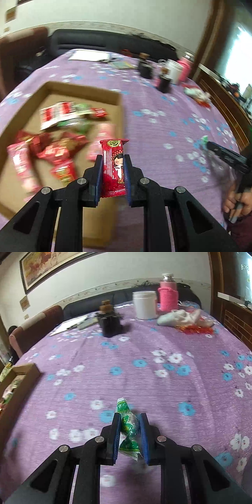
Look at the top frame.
**Question:** If you stretched a string from the red snack packet at 114,166 straight to the shallow cardboard box at 116,97, how long would it be? Answer in m. Return JSON.
**Answer:** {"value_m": 0.208}

**Question:** i need the depth for the red snack packet at 114,166
Answer in m. Return JSON.
**Answer:** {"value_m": 0.102}

**Question:** Is the spot at 25,118 further away from the camera than the shallow cardboard box at 116,97? Return JSON.
**Answer:** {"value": false}

**Question:** ok so the spot at 48,68 and the spot at 75,32, which one is further away from the camera in this shot
Return JSON.
**Answer:** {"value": "spot at 75,32"}

**Question:** Which object has the greater depth, the spot at 205,175 or the spot at 178,132? Return JSON.
**Answer:** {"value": "spot at 178,132"}

**Question:** Can you see whether the spot at 165,99 or the spot at 65,44 is farther from the camera? Return JSON.
**Answer:** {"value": "spot at 65,44"}

